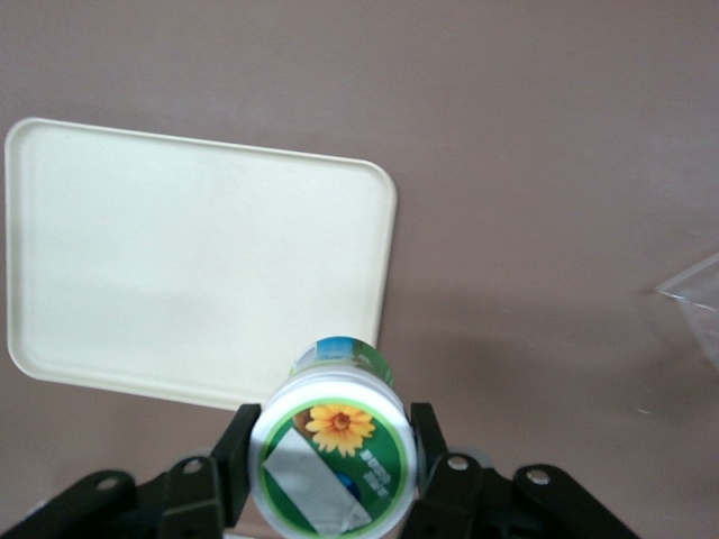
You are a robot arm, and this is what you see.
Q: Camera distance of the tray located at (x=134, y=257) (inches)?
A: Approximately 17.3 inches.
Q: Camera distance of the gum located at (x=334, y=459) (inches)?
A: Approximately 5.2 inches.
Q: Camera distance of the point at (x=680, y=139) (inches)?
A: Approximately 15.4 inches.
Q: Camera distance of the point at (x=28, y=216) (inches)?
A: Approximately 17.3 inches.
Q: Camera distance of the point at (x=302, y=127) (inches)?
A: Approximately 16.1 inches.
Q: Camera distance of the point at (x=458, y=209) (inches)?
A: Approximately 16.3 inches.
